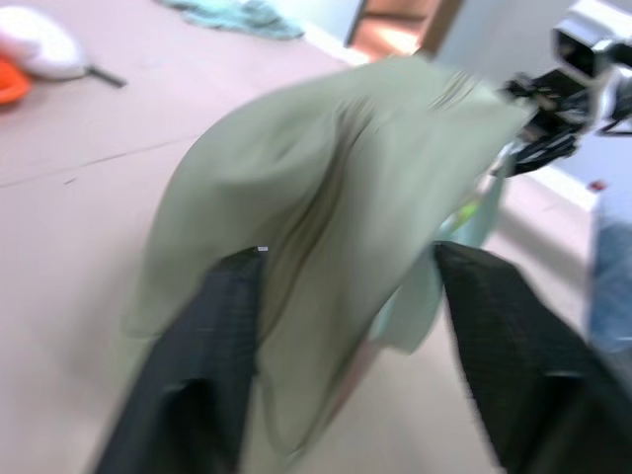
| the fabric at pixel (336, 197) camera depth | 105mm |
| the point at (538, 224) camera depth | 497mm |
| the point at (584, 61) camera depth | 297mm |
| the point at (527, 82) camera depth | 349mm |
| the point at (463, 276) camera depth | 83mm |
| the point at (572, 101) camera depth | 322mm |
